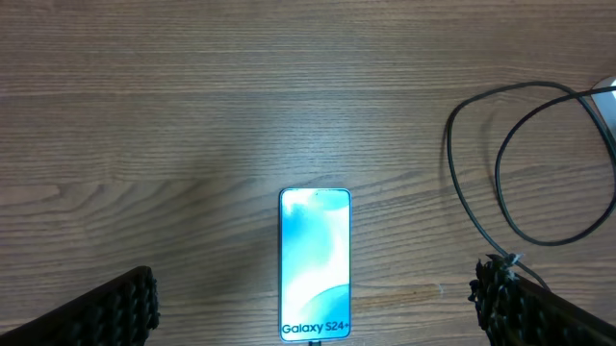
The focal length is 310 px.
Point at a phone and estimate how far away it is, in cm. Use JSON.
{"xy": [315, 208], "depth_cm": 32.9}
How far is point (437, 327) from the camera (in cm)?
35.5
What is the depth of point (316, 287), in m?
0.327
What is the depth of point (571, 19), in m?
0.399
